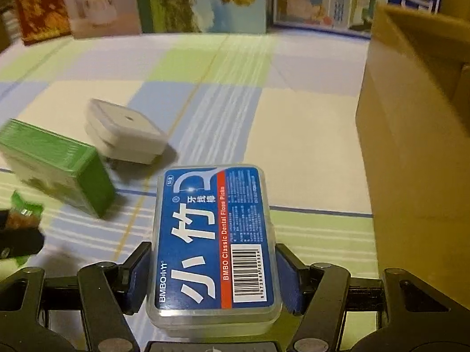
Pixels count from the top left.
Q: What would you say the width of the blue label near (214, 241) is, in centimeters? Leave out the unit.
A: 4.3
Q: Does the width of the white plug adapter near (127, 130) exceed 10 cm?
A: nope
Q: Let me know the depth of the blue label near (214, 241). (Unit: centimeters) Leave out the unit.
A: 13.0
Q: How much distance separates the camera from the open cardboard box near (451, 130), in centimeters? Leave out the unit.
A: 11.4
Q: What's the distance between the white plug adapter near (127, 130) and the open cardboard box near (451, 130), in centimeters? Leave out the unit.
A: 21.7
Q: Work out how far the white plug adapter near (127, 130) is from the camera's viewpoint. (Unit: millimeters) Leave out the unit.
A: 252
